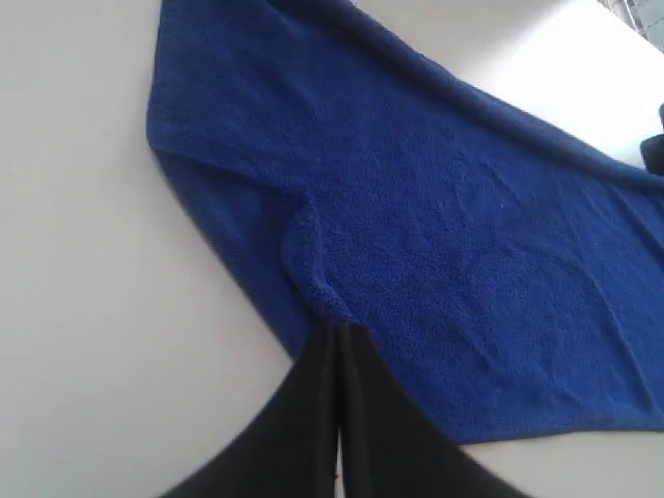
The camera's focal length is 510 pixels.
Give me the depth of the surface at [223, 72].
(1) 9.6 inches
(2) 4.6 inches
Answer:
(1)
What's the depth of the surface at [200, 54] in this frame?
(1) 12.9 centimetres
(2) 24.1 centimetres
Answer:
(2)
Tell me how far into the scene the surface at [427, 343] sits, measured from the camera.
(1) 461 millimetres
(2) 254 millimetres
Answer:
(2)
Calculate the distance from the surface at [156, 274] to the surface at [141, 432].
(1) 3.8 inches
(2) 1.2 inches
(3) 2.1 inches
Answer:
(3)
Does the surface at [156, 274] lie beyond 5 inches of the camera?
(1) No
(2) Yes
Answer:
(2)
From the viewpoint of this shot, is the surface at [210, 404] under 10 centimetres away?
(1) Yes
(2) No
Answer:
(2)
